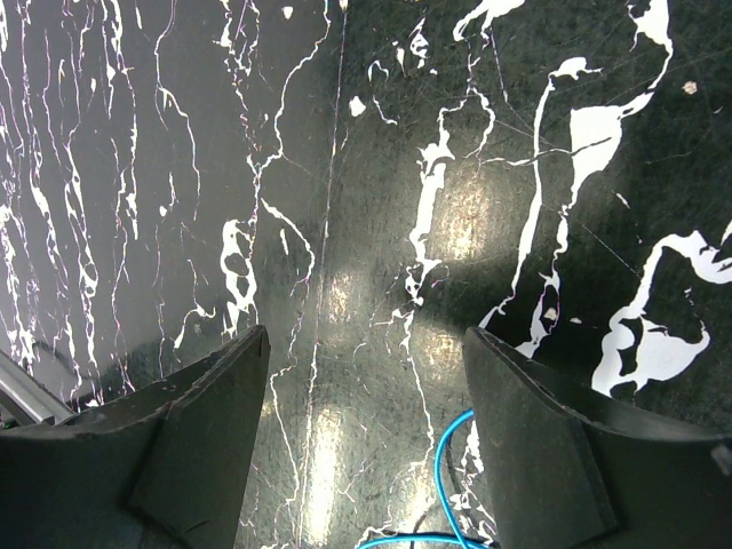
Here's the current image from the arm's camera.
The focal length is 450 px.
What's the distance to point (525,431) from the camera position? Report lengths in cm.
Roughly 9.1 centimetres.
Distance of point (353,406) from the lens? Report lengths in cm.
Roughly 19.0 centimetres.
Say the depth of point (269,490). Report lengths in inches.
Roughly 9.3 inches.
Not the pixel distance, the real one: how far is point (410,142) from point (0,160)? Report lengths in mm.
Roughly 373 millimetres.
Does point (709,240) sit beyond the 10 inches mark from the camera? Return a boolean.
False
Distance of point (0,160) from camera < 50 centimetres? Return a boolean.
True
